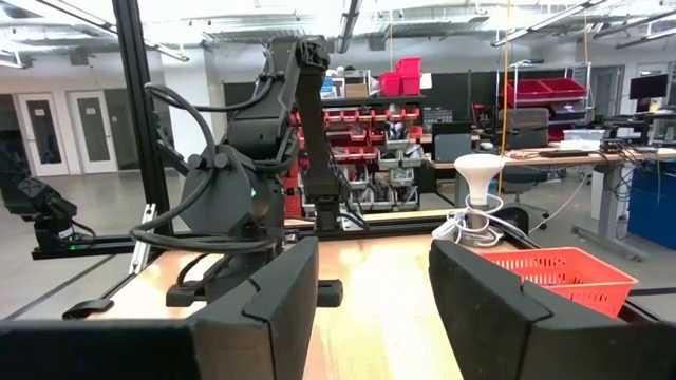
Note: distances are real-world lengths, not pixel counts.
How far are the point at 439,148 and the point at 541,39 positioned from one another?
418.2 centimetres

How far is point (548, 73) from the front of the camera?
5055mm

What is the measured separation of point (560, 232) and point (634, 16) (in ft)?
13.213

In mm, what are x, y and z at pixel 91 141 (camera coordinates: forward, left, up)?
(4993, 3685, 738)

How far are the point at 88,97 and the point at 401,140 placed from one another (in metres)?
4.935

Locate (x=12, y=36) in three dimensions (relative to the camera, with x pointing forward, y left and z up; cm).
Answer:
(429.2, 416.9, 198.1)

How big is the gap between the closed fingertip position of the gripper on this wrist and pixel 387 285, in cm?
44.2

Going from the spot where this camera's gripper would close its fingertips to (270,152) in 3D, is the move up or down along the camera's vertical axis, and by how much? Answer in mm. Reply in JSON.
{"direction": "up", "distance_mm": 58}

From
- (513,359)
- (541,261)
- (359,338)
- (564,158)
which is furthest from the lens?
(564,158)

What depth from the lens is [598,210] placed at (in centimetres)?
298.0

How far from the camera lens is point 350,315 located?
45.6 cm

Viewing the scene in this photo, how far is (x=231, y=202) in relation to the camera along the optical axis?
0.924ft

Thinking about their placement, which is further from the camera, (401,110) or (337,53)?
(337,53)

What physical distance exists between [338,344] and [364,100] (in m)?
2.027

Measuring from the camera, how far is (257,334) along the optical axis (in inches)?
2.05

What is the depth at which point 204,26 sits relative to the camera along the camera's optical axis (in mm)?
4592

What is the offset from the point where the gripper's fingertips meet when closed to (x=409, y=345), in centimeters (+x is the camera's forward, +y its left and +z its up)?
(27.9, -7.1, -15.9)

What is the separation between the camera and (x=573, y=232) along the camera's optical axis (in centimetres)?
300.3

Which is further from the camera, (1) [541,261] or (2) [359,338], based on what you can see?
(1) [541,261]

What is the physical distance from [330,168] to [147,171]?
37.1 centimetres

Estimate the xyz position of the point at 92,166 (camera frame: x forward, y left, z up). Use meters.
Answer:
(5.082, 3.734, 0.383)

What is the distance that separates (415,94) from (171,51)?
418.6 centimetres

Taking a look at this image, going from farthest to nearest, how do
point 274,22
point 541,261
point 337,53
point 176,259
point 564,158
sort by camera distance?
point 337,53 → point 274,22 → point 564,158 → point 176,259 → point 541,261

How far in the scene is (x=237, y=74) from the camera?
5129 mm

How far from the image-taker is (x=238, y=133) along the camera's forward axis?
0.353 m

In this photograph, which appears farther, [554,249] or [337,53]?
[337,53]

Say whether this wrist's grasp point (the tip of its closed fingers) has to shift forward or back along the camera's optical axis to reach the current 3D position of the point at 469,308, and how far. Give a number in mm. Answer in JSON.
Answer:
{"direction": "back", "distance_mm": 32}
